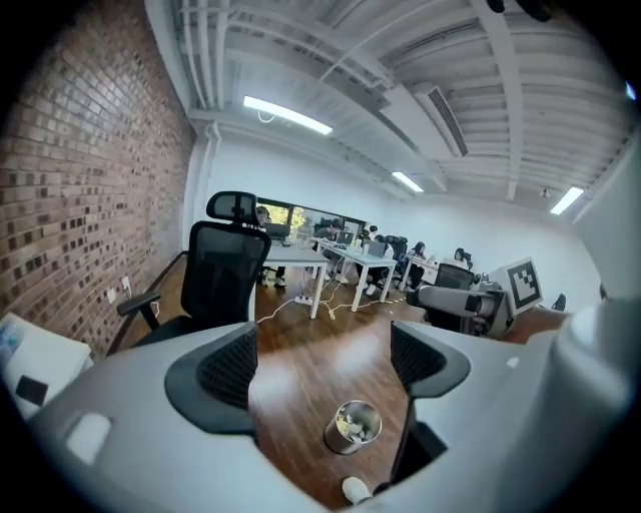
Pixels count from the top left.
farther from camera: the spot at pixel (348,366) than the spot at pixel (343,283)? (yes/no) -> no
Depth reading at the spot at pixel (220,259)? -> 71 cm
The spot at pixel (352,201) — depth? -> 416 cm
